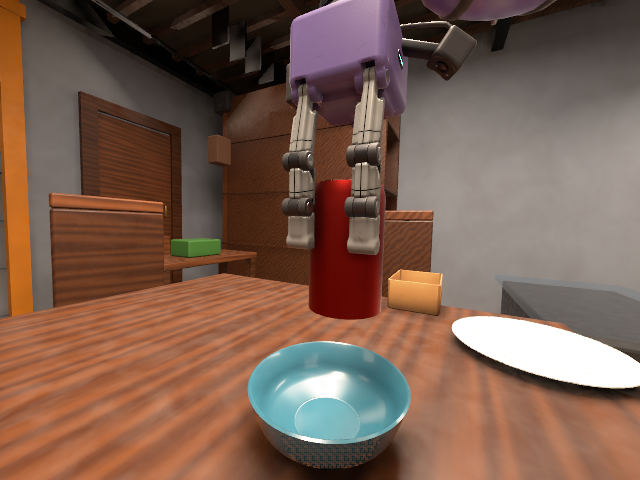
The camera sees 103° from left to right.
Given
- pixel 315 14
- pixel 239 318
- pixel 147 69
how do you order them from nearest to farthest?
pixel 315 14 < pixel 239 318 < pixel 147 69

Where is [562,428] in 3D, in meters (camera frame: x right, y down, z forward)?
(0.271, 0.210, 0.285)

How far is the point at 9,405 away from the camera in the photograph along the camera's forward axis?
11.80 inches

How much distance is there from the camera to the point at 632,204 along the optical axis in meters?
2.181

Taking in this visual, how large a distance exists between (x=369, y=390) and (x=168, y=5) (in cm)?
346.5

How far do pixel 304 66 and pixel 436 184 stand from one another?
118.33 inches

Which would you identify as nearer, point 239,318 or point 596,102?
point 239,318

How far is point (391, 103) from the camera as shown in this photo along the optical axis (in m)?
0.218

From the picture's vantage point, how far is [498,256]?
262.4 cm

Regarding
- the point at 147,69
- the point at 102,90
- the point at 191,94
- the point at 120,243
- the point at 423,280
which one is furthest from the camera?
the point at 191,94

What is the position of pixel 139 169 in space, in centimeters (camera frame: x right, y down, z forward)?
(-209.3, -81.8, 296.2)

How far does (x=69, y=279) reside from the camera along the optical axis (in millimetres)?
1044

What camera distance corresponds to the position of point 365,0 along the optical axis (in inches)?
6.79

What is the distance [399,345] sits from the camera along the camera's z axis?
18.68 inches

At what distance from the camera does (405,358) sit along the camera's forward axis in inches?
16.86

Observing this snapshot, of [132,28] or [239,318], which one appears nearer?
[239,318]

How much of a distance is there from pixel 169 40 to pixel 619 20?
4281 mm

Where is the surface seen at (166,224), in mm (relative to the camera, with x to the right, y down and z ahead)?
(-1969, -199, 3276)

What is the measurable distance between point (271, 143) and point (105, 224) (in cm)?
210.1

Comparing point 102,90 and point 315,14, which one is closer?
point 315,14

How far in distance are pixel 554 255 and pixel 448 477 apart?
3.051 m

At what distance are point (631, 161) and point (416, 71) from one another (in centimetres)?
211.9

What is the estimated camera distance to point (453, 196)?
9.134 feet
